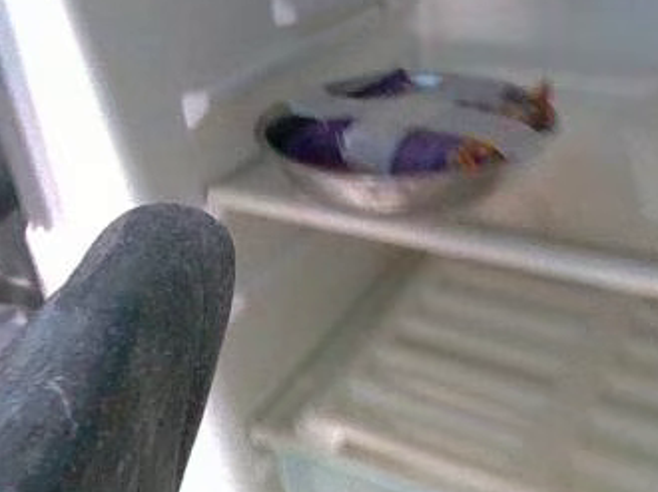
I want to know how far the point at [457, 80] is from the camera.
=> 16.7in
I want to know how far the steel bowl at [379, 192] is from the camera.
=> 13.9in
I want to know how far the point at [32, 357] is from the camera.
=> 2.7in
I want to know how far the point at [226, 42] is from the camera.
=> 15.8in
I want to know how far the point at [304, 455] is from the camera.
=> 18.6in
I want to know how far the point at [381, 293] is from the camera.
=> 22.2in
